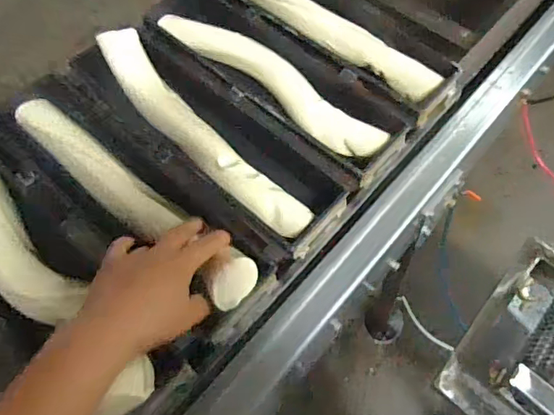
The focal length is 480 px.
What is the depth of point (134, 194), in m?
0.481
